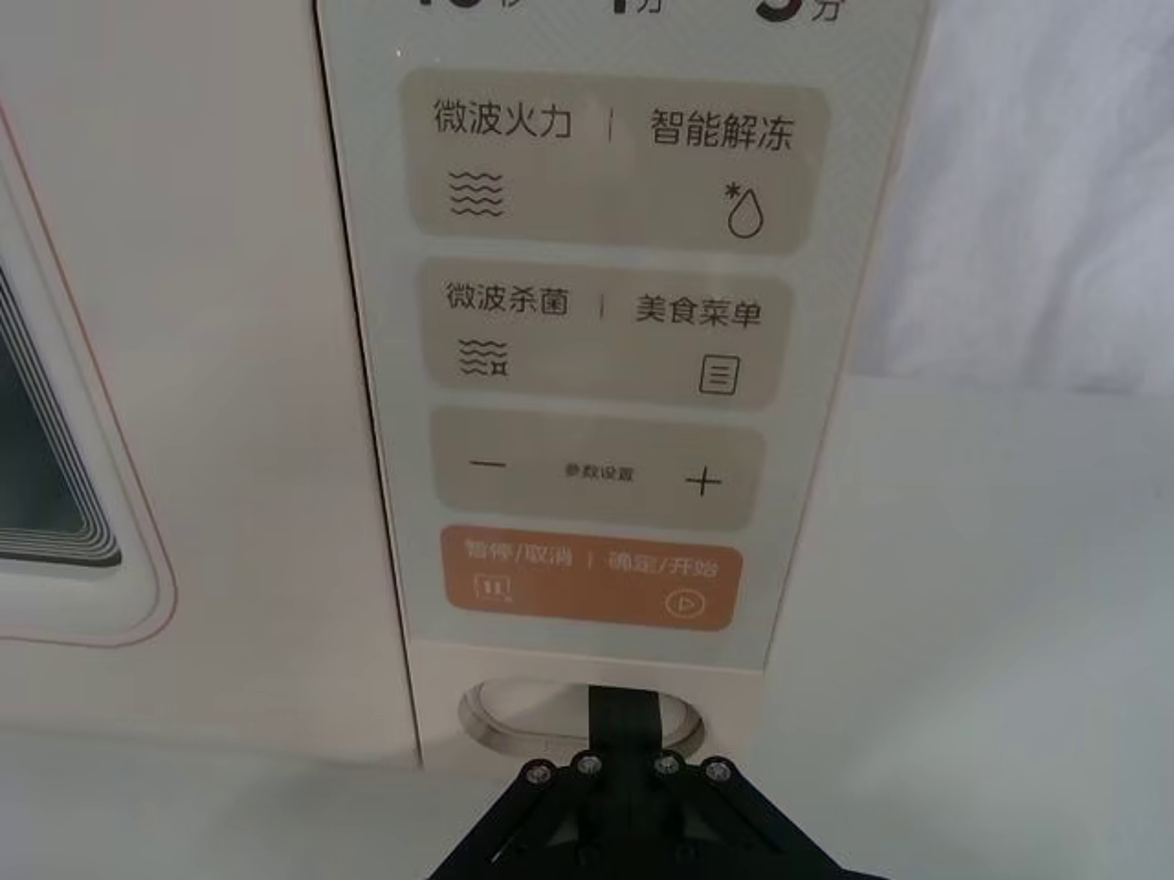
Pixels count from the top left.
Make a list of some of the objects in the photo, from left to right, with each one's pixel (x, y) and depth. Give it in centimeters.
white microwave oven: [367, 371], 12.3 cm
white cloth: [1026, 239], 45.1 cm

